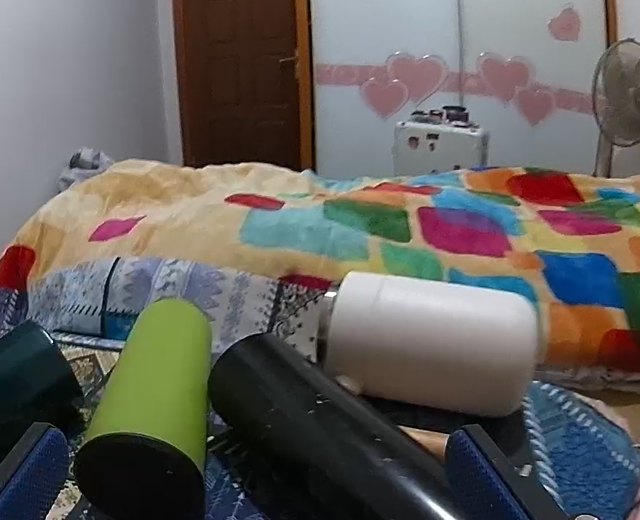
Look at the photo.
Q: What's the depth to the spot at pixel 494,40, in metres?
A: Its depth is about 1.802 metres.
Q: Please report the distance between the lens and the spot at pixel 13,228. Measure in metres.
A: Depth: 1.434 metres.
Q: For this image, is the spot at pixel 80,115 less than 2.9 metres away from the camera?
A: yes
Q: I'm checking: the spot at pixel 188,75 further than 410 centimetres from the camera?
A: no
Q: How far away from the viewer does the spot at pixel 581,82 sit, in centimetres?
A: Approximately 178.0 centimetres.
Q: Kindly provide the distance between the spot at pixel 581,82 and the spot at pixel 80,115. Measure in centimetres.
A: approx 237.0 centimetres
